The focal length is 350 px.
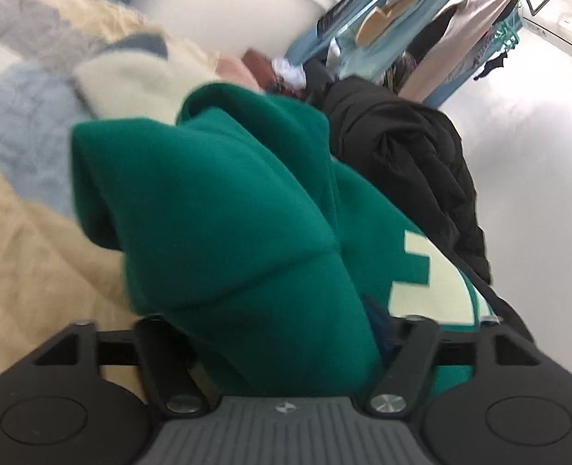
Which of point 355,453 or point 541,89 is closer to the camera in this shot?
point 355,453

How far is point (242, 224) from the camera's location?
0.075m

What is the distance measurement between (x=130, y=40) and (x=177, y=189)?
39.1cm

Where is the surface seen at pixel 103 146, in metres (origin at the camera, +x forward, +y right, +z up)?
(0.070, -0.041, 0.019)

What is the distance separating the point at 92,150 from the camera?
2.76 inches

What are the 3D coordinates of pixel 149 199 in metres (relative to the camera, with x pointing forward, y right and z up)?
(0.071, -0.029, 0.007)

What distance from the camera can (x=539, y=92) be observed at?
1.674 m

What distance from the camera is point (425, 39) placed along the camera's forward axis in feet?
4.828

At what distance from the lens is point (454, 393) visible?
2.39 inches

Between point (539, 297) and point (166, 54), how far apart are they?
6.116ft

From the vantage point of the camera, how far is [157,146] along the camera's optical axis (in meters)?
0.071

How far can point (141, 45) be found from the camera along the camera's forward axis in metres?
0.346

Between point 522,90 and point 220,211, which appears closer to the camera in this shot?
point 220,211

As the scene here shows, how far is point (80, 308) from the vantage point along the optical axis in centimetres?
17.4

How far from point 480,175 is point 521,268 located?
648mm

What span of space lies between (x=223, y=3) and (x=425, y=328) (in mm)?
2390

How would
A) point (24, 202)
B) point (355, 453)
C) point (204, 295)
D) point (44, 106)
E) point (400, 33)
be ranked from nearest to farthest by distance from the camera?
point (355, 453) → point (204, 295) → point (24, 202) → point (44, 106) → point (400, 33)

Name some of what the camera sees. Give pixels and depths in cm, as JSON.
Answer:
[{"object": "black jacket", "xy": [408, 153], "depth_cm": 41.2}, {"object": "fluffy blanket", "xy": [2, 227], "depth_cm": 16.3}]
